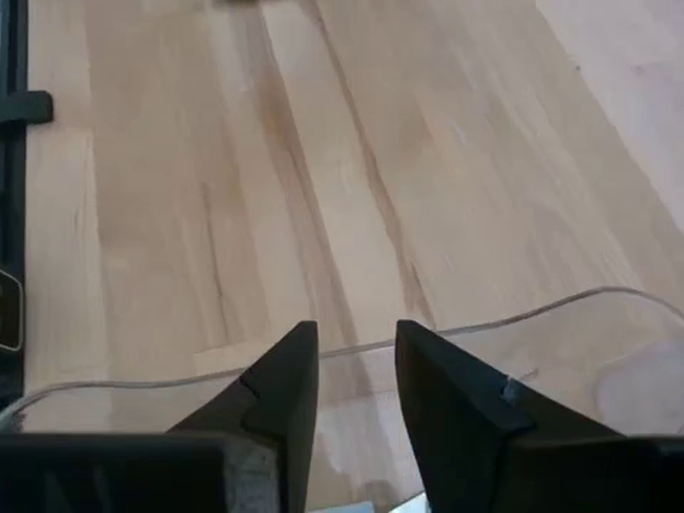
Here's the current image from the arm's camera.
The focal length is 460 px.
Q1. Is point (421, 103) more distant from the camera than 0.5 m? Write 1 for yes and 0 for no.
A1. 0

Q2. Where along the depth axis is point (295, 174), counting from the camera (m)?
A2. 0.312 m, roughly.

Q3. How much is the distance from point (295, 174) to point (185, 489) (m)?
A3. Close to 0.287 m.

Q4. What depth does the camera see point (435, 412) at (m)?
A4. 0.081 m or so.

